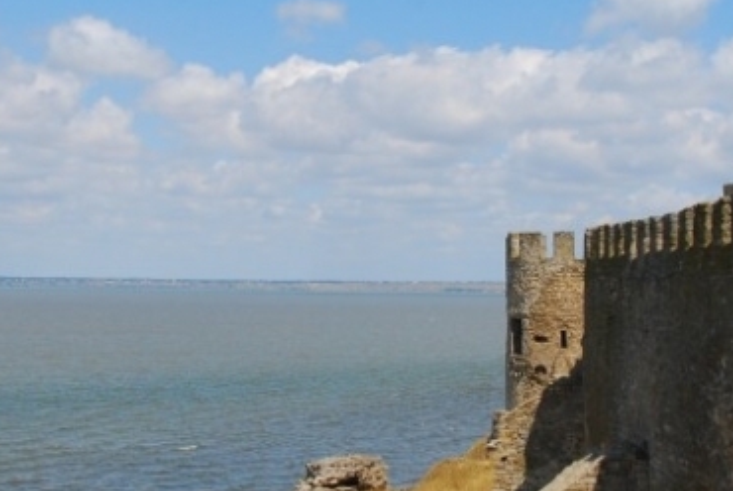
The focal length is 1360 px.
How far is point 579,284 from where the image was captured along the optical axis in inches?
1037

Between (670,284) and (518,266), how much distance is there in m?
11.1

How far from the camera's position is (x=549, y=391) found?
25.8 meters

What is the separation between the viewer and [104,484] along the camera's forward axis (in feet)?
176

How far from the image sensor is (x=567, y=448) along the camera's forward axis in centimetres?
2485

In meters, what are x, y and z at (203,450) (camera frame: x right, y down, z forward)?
(-7.43, 9.35, 62.18)

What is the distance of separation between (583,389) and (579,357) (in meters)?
1.87

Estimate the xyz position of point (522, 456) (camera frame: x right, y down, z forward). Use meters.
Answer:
(2.88, 3.90, 25.03)

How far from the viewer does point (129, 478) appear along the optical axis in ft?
181

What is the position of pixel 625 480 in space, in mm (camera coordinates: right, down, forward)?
(3078, 2794, 16065)

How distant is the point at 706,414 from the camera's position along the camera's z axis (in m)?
13.6

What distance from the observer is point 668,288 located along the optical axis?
52.4 feet

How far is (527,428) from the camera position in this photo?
2537 centimetres

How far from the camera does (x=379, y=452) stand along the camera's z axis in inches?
2354
